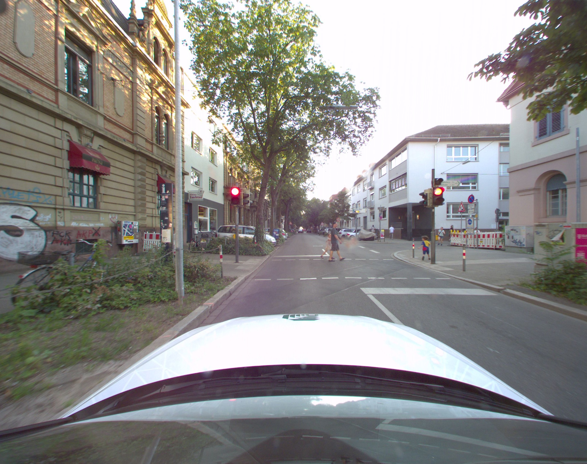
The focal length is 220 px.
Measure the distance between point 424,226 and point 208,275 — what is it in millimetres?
25482

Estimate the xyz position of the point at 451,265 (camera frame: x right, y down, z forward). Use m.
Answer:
(5.98, 1.34, 8.54)

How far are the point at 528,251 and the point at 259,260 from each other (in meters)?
8.90

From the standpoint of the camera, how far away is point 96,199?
8.96 metres

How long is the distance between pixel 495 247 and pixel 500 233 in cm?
90

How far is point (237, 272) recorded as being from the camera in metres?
7.45

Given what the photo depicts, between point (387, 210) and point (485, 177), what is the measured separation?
33.8 feet

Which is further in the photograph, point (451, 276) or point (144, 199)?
point (144, 199)

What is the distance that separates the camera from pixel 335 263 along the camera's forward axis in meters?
9.33

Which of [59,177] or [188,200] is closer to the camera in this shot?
[59,177]

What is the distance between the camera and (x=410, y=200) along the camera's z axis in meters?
23.4

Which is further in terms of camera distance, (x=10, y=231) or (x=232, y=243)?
(x=232, y=243)

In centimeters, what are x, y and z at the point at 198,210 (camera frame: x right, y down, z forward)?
(-815, -161, 1795)

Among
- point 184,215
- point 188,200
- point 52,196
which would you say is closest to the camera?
point 184,215

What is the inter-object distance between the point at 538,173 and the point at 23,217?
67.7ft

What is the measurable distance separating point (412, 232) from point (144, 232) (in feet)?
84.5

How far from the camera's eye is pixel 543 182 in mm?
10883

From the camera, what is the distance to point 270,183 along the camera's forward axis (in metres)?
13.6

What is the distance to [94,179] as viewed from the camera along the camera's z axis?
8.85 meters

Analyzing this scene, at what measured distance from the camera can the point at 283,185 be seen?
2267cm

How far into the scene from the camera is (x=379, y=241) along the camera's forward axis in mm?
22119

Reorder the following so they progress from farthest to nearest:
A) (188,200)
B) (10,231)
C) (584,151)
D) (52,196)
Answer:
(188,200)
(584,151)
(52,196)
(10,231)

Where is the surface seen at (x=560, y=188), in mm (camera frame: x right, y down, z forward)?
(12413, -1954, 10366)
